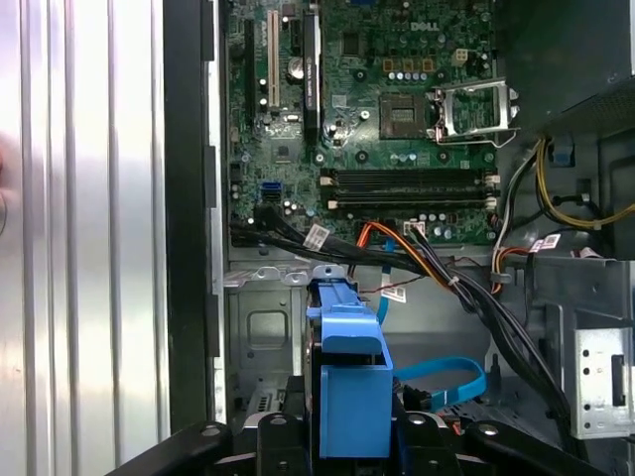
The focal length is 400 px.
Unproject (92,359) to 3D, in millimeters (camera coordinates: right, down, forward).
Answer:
(-208, 109, 364)

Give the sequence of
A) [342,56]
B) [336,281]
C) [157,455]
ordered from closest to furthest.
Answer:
[157,455]
[336,281]
[342,56]

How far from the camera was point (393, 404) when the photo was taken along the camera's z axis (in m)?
0.124

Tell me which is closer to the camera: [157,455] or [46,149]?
[157,455]

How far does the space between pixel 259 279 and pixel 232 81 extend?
0.221m

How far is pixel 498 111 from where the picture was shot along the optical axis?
344 millimetres

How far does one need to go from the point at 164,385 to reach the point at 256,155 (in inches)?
9.08

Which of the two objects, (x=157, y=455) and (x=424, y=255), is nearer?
(x=157, y=455)

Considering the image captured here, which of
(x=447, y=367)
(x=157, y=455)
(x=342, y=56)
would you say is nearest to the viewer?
(x=157, y=455)

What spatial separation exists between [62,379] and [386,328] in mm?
307

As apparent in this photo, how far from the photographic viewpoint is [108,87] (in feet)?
1.205

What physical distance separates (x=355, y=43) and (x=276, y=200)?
0.163 m

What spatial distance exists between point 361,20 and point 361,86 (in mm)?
62

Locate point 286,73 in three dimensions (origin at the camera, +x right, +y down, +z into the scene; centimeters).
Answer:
(-2.6, -15.1, 35.1)

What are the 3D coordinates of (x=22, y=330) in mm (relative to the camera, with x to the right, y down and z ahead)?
(-271, 82, 361)

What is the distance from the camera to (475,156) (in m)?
0.361

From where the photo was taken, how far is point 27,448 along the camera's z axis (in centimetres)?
36.0

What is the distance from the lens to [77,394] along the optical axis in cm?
36.3

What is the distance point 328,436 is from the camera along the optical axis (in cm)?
10.8

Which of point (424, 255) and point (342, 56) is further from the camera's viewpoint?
point (342, 56)

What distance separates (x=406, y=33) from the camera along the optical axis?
0.360 metres

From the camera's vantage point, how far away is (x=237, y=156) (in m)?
0.352

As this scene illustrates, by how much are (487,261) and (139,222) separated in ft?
1.074
